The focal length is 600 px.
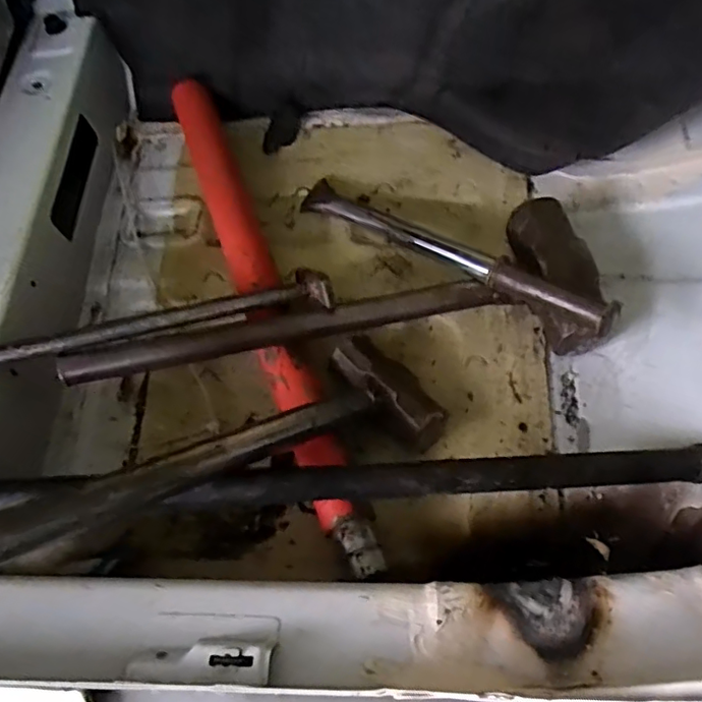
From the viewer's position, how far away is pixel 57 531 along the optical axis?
32.6 cm

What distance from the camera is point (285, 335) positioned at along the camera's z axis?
19.59 inches

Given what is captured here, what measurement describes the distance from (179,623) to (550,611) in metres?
0.218

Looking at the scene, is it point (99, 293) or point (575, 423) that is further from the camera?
point (99, 293)

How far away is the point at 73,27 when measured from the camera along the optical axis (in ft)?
2.153

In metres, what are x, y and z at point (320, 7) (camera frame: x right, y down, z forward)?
(-0.026, -0.331, 0.645)

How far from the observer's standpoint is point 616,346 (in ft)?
1.669

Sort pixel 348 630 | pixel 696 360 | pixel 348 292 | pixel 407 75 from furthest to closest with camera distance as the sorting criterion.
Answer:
pixel 407 75 > pixel 348 292 > pixel 696 360 > pixel 348 630

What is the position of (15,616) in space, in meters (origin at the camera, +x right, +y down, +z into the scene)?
(-0.202, 0.162, 0.357)

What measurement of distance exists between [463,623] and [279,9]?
60.5 centimetres

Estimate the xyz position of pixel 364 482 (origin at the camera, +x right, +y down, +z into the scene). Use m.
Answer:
(0.010, 0.089, 0.393)

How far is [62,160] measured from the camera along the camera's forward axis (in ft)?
1.988

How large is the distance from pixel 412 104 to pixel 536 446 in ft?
1.272

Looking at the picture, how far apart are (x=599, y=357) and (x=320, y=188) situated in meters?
0.316

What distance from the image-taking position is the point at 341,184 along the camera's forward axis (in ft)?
2.102

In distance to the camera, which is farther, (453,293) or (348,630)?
(453,293)

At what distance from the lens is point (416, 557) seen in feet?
1.447

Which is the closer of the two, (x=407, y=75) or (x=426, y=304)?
(x=426, y=304)

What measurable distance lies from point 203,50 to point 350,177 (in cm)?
19.9

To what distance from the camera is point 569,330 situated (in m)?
0.474

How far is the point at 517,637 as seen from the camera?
0.318 m

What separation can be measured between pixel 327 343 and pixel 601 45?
1.220 feet

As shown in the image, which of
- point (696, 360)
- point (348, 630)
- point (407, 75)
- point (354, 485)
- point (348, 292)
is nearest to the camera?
point (348, 630)
